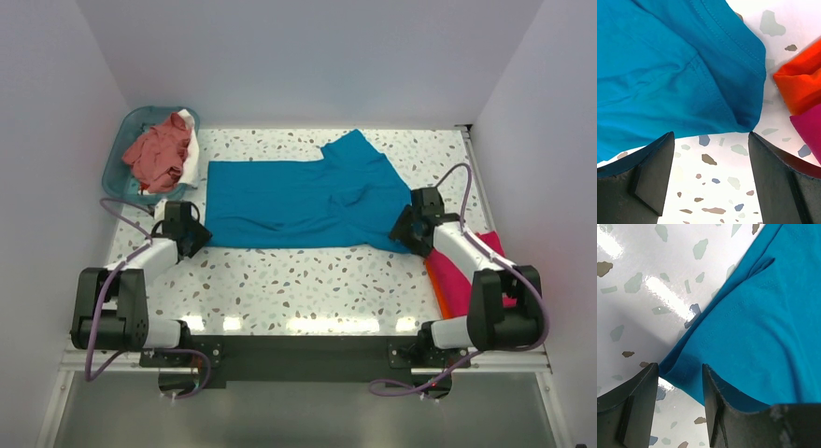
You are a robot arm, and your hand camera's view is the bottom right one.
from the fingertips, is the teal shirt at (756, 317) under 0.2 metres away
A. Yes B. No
A. Yes
